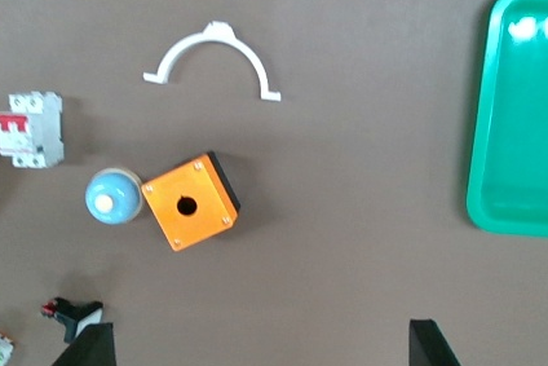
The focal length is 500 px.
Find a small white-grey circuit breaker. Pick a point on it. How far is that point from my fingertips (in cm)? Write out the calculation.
Where the fingertips would meet: at (262, 330), depth ≈ 16.4 cm
Small white-grey circuit breaker: at (29, 129), depth ≈ 51.5 cm
Forward = object depth - fingertip depth = 51.5 - 16.4 = 35.1 cm
Right of the fingertips ≈ -26.5 cm
Down from the fingertips ≈ -7.9 cm
Total distance = √(forward² + right² + down²) = √(35.1² + (-26.5)² + (-7.9)²) = 44.7 cm
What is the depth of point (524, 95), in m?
0.549
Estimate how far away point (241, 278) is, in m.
0.599
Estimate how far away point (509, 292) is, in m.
0.586
